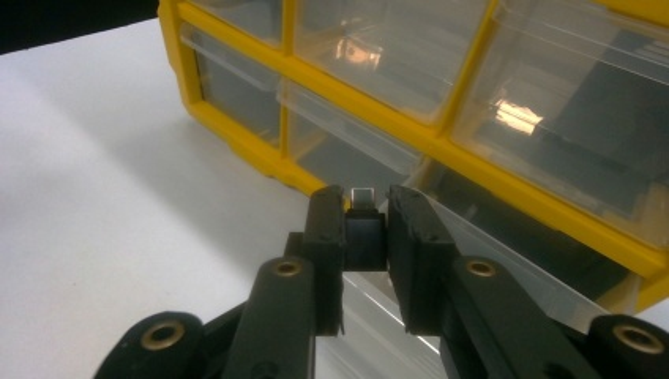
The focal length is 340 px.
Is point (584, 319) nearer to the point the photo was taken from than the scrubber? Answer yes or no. I can't spot any scrubber.
Depth estimate for the small dark block, please. 8.7 centimeters
